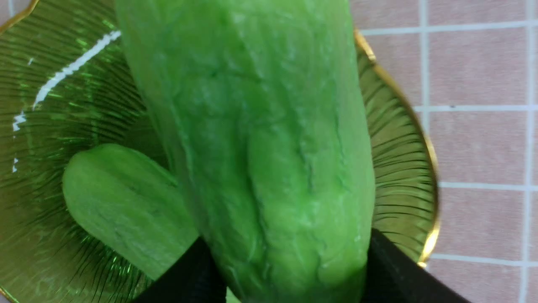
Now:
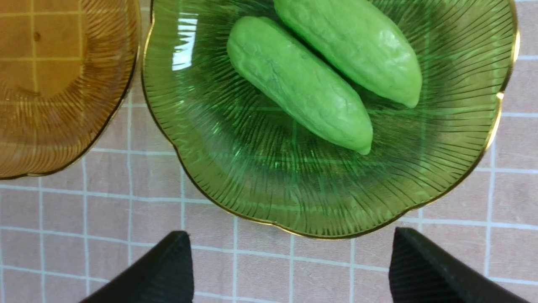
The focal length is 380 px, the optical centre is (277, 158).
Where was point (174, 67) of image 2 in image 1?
out of view
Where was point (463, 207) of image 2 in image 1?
out of view
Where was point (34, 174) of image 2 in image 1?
out of view
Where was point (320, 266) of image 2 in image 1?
out of view
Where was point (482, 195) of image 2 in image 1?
out of view
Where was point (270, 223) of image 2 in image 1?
out of view
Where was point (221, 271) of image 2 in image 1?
out of view
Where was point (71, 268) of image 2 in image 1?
out of view
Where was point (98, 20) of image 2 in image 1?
out of view
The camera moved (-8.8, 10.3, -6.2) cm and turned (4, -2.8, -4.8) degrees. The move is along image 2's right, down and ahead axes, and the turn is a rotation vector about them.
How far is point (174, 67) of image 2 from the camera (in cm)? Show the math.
Same point in image 1: out of view, so can't triangulate
Depth by eye ~ 29.1 cm
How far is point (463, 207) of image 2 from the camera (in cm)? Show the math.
Same point in image 1: out of view, so can't triangulate
Depth by eye ~ 28.3 cm
